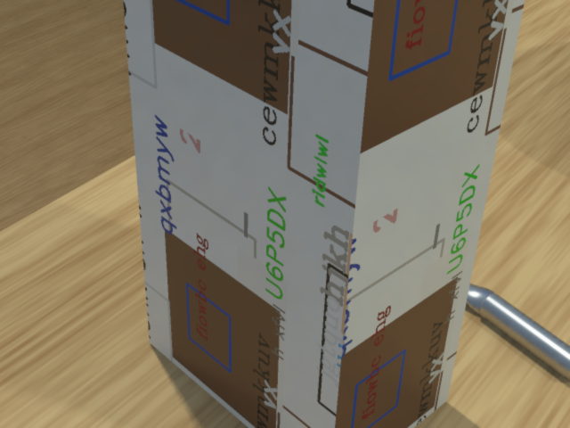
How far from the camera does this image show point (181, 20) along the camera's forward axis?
0.250m

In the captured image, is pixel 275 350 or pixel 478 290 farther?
pixel 478 290

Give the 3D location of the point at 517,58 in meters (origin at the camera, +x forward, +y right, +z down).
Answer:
(0.569, 0.147, -0.098)

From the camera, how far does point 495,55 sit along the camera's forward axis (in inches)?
9.53

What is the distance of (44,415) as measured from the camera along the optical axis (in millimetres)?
318

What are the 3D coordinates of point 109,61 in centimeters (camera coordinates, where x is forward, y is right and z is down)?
(227.8, -44.5, -38.4)

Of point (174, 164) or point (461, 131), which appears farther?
point (174, 164)

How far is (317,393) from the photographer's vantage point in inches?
10.76

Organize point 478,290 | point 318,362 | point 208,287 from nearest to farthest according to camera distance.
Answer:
point 318,362 < point 208,287 < point 478,290

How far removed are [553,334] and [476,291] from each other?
37 mm

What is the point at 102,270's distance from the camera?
38.5 cm

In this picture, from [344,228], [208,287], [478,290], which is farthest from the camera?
[478,290]

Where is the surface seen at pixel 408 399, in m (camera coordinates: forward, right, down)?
(0.303, 0.042, 0.062)

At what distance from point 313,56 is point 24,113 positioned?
1.940 metres

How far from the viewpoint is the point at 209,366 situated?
0.319 m

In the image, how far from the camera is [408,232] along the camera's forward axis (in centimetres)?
25.2

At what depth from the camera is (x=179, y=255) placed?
304 millimetres

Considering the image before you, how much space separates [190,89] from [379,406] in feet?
0.385

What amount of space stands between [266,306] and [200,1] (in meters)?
0.093

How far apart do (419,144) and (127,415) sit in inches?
6.02

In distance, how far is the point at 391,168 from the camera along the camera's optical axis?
0.755 ft

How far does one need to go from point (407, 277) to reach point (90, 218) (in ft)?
0.649

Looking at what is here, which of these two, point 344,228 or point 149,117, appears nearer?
point 344,228
